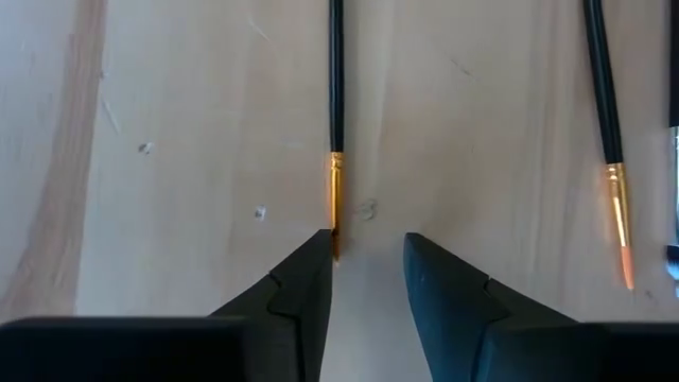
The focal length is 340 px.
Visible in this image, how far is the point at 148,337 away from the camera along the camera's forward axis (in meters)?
0.034

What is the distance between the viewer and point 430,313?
84 millimetres

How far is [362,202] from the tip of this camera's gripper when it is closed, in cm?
2.1

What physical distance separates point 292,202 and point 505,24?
8.1 centimetres

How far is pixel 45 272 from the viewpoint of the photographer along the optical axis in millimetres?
89

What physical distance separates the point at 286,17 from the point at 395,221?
0.209 ft

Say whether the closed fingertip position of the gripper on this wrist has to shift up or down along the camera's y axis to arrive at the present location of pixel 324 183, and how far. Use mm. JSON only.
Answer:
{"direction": "up", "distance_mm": 22}

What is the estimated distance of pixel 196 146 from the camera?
9.2 centimetres

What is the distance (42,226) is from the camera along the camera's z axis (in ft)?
0.292

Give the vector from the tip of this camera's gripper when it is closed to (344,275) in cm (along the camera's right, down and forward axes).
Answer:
(-0.9, 0.4, -1.2)

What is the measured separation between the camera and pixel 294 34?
9.4cm

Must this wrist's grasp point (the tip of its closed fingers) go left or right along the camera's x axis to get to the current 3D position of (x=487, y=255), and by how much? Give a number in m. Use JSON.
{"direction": "right", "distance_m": 0.033}

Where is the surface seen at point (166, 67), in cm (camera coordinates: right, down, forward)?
(-4.7, -3.4, 9.0)

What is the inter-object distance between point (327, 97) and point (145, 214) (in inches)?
2.30

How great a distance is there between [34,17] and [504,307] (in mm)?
128

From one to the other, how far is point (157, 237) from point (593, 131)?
131 mm

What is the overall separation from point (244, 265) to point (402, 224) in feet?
0.151

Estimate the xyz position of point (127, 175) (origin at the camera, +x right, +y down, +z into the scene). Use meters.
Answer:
(-0.057, -0.005, 0.091)

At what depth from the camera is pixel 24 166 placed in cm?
8.8

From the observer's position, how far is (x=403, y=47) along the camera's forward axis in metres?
0.097

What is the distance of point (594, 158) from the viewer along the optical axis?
0.104 meters

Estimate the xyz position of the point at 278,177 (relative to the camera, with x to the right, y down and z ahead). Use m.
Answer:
(-0.017, -0.004, 0.095)
